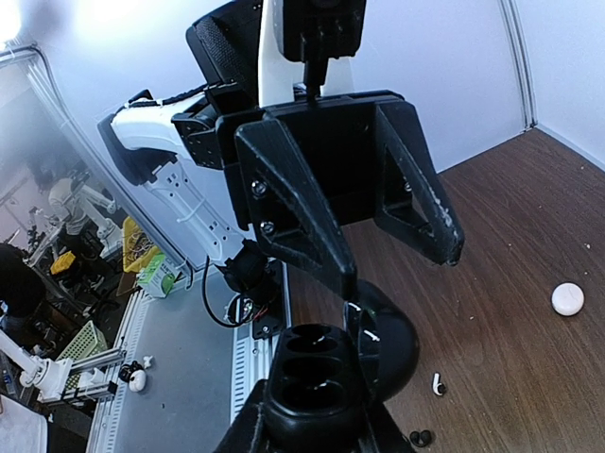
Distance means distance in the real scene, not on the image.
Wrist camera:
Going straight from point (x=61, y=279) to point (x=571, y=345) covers 3488 mm.
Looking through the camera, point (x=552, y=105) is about 567 mm away.
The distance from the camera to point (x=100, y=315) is 2567 mm.
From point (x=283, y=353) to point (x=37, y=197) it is 3815 mm.
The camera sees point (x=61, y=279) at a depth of 2446 mm.
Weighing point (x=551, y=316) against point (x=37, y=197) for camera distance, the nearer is point (x=551, y=316).
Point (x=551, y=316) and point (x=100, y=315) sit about 3309 mm from each other.
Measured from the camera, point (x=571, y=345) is 301 mm away.
